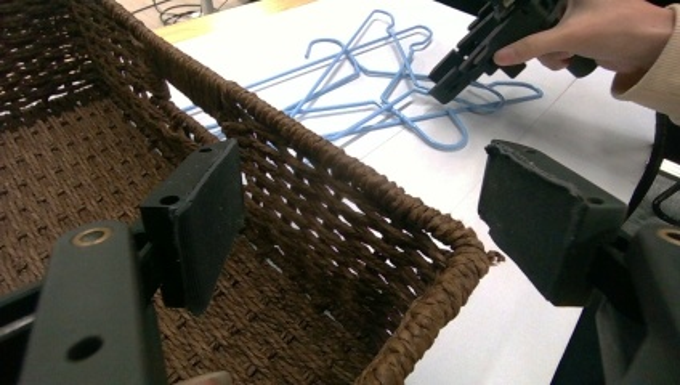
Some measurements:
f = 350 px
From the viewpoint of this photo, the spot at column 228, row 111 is 0.188m away.
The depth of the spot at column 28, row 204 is 0.248m.
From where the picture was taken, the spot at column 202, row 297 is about 0.083m away.
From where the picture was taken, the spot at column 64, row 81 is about 0.320m away.
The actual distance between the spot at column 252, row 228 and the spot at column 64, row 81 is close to 0.246m.
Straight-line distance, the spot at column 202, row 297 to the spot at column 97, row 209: 0.221m.
